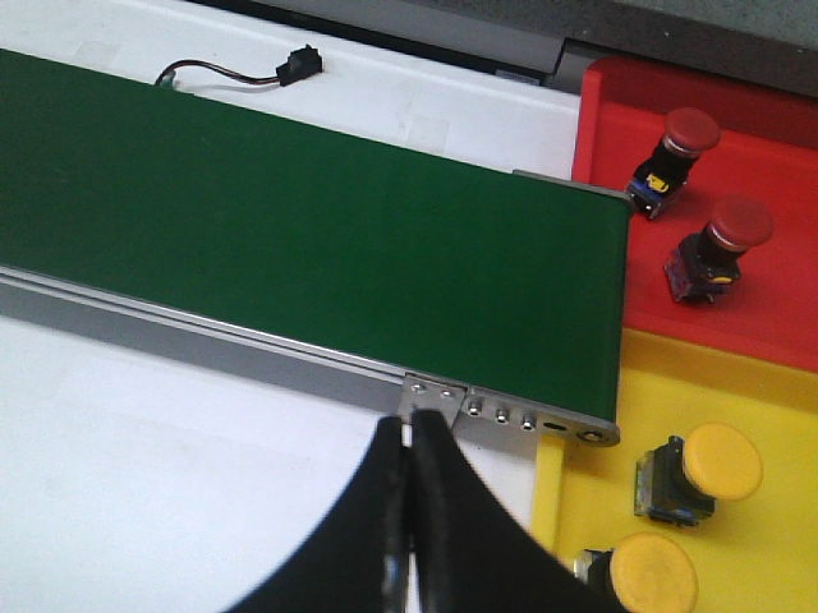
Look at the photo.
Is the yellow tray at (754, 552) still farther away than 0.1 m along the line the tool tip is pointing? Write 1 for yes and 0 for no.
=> 1
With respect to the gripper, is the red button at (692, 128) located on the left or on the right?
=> right
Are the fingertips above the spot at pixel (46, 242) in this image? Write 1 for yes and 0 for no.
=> 0
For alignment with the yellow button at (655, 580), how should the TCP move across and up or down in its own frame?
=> right by 10 cm, then down by 14 cm
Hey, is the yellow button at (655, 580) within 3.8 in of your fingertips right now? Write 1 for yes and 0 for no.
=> 0
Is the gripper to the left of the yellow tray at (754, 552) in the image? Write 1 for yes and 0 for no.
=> 1
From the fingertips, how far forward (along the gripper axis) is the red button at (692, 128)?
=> roughly 34 cm
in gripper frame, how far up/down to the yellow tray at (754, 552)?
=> down by 19 cm
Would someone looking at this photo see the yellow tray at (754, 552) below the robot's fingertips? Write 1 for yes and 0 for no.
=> 1
